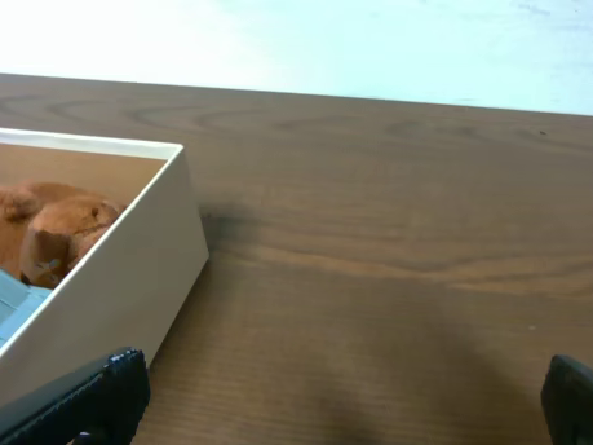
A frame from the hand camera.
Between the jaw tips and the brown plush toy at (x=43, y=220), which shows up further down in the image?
the jaw tips
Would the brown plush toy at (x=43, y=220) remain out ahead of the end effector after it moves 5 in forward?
yes
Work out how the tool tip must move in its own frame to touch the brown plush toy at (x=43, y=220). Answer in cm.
left 17.4 cm, down 2.4 cm, forward 15.0 cm
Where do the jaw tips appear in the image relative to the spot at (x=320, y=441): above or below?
above
